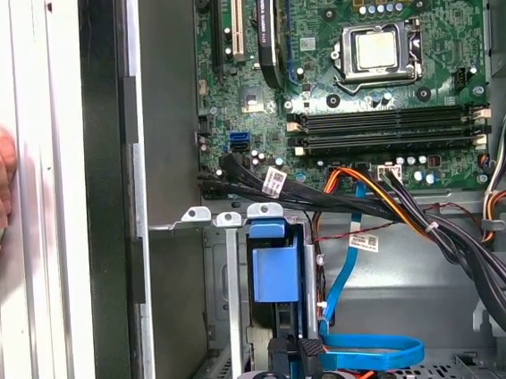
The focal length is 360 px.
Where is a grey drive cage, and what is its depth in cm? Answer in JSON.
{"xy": [234, 295], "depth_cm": 17.6}
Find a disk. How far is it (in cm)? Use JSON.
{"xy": [274, 273], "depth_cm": 17.1}
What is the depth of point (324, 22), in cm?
30.5
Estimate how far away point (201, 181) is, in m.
0.302
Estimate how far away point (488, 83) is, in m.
0.298
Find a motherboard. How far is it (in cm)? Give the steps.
Position in the image: (344, 80)
Endpoints: (198, 95), (486, 95)
Size in pixels = 486 − 198 = 288 px
Actual size ≈ 24.5 cm
Depth = focal length × actual size ÷ size in pixels = 360 × 24.5 ÷ 288 = 30.6 cm
